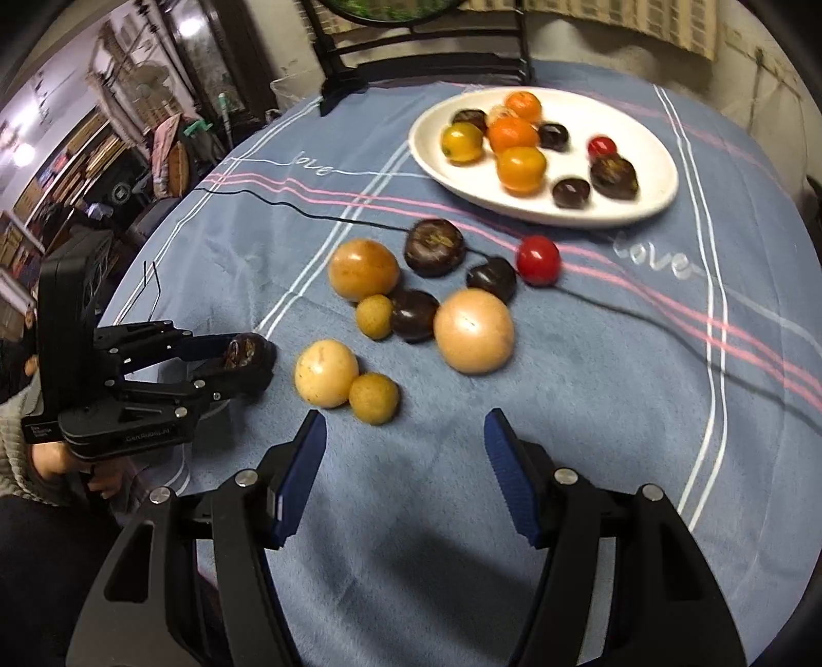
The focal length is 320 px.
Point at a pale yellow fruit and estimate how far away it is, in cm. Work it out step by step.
Pixel: (327, 369)
Opposite edges: (311, 403), (339, 341)
Span in the image = sqrt((339 - 311)^2 + (403 - 341)^2) = 68 px
True span ≈ 3.8 cm
Distance = focal length * true span / span in the image = 320 * 3.8 / 68 = 17.9 cm
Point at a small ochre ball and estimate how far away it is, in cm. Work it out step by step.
Pixel: (375, 394)
Opposite edges: (367, 423), (379, 374)
Span in the image = sqrt((379 - 367)^2 + (423 - 374)^2) = 50 px
True span ≈ 2.7 cm
Distance = focal length * true span / span in the image = 320 * 2.7 / 50 = 17.3 cm
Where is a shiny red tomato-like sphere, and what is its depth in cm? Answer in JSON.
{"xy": [538, 258], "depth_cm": 17.5}
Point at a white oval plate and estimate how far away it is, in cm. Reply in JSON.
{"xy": [586, 119], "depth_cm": 25.4}
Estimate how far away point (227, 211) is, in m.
0.331
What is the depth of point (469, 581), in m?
0.118
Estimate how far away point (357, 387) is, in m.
0.164
